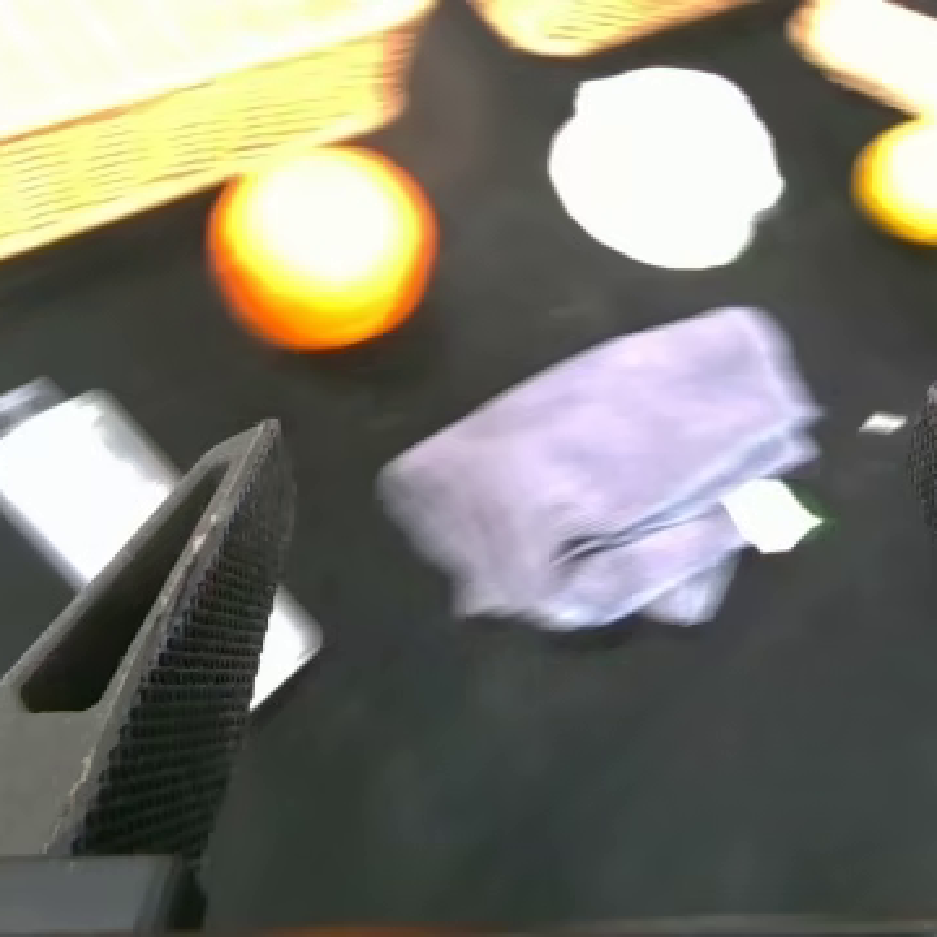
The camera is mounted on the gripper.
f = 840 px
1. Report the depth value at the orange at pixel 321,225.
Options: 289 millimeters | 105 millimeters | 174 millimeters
289 millimeters
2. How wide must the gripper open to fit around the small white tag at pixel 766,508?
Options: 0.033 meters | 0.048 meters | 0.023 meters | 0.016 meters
0.033 meters
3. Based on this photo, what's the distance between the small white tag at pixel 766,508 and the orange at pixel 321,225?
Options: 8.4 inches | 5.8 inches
8.4 inches
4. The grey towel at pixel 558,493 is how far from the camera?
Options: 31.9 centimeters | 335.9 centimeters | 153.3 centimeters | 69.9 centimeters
31.9 centimeters
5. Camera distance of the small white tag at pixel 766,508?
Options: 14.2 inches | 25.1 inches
14.2 inches
